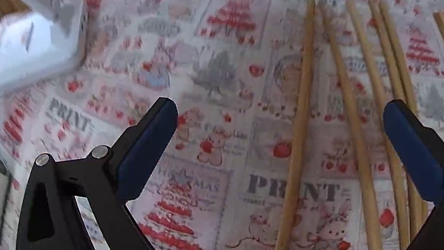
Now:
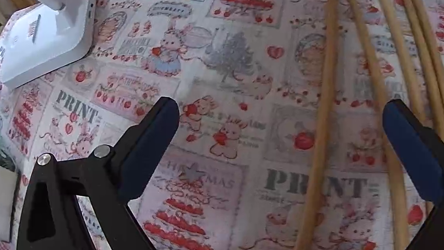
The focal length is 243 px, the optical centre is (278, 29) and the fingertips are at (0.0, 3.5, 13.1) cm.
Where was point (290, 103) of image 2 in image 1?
[270, 116]
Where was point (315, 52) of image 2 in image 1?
[292, 71]
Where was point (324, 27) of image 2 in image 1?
[301, 49]
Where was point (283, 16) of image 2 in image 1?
[264, 37]
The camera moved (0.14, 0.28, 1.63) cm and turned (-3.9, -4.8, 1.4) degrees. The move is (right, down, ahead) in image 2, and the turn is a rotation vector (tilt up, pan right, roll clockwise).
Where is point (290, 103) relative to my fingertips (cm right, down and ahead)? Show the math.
Match in image 1: (270, 116)
Lens distortion: small
With the camera's turn undone = (270, 116) rotated by (3.9, 4.8, -1.4) degrees = (292, 98)
Shift in y = 98 - 103 = -5 px, too small to triangulate
Depth by eye ≈ 13.4 cm
Right of the camera = (x - centre x) * depth / focal length = (290 - 278) * 13.4 / 243 = 0.7 cm
Down from the camera = (y - centre y) * depth / focal length = (103 - 29) * 13.4 / 243 = 4.1 cm
From the fingertips = (right, down, depth) - fingertips = (0.7, 4.1, 13.4) - (0.0, 3.5, 13.1) = (0.7, 0.6, 0.3) cm
Would closing now pinch that exact spot? yes
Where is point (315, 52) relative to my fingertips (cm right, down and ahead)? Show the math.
Match in image 1: (292, 71)
Lens distortion: small
With the camera's turn undone = (292, 71) rotated by (3.9, 4.8, -1.4) degrees = (313, 54)
Shift in x = 313 - 315 = -2 px, too small to triangulate
Depth by eye ≈ 15.5 cm
Right of the camera = (x - centre x) * depth / focal length = (315 - 278) * 15.5 / 243 = 2.4 cm
Down from the camera = (y - centre y) * depth / focal length = (52 - 29) * 15.5 / 243 = 1.5 cm
From the fingertips = (right, down, depth) - fingertips = (2.4, 1.5, 15.5) - (0.0, 3.5, 13.1) = (2.4, -2.0, 2.4) cm
Would closing now pinch that exact spot? no
